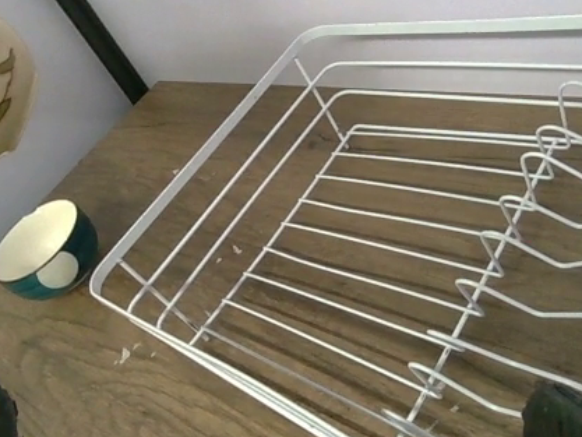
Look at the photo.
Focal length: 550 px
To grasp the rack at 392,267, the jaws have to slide right.
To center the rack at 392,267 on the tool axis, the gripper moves 97mm to the right and 143mm down.
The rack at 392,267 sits 424mm from the camera.
